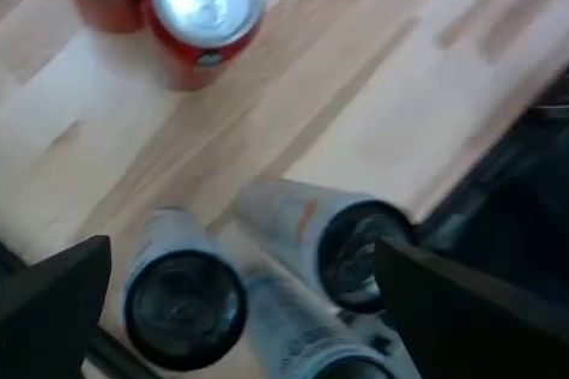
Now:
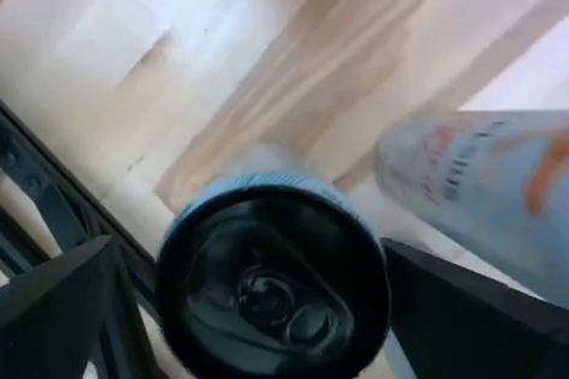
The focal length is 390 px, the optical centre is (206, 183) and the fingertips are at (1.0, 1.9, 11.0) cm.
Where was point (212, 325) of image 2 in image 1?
[157, 329]
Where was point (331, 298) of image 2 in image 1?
[216, 307]
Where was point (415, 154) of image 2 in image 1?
[257, 208]
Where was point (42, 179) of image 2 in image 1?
out of view
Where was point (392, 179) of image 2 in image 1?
[247, 224]
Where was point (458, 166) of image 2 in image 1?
[273, 219]
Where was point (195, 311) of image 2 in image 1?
[147, 322]
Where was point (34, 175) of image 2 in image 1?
out of view
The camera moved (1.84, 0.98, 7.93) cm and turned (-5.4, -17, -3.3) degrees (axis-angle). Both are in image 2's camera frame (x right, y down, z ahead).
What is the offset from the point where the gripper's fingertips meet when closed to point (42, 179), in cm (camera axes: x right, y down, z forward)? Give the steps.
In image 1: out of view, so can't triangulate
Depth ≈ 23.7 cm
Right of the camera = (x - centre x) * depth / focal length = (42 - 206) * 23.7 / 390 = -10.0 cm
Down from the camera = (y - centre y) * depth / focal length = (179 - 183) * 23.7 / 390 = -0.2 cm
Offset = (right, down, depth) - fingertips = (-10.0, -0.2, 23.7) - (1.0, 1.9, 11.0) = (-11.0, -2.1, 12.7) cm
Between the fingers? no
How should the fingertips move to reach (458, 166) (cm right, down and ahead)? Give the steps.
In image 1: (273, 219)
Lens distortion: small
Without the rotation = (273, 219) rotated by (5.4, 17, 3.3) degrees = (400, 191)
Shift in x = 400 - 458 = -58 px
Pixels from centre = 400 - 206 = 194 px
Depth = (focal length * move right - pixels from centre * move ahead) / shift = (390 * 1.84 - 194 * 7.93) / (-58) = (717.6 - 1538.42) / (-58) = -820.82 / (-58) = 14.2 cm
Right of the camera = (x - centre x) * depth / focal length = (458 - 206) * 14.2 / 390 = 9.2 cm
Down from the camera = (y - centre y) * depth / focal length = (166 - 183) * 14.2 / 390 = -0.6 cm
Offset = (right, down, depth) - fingertips = (9.2, -0.6, 14.2) - (1.0, 1.9, 11.0) = (8.2, -2.5, 3.2) cm
Between the fingers? no
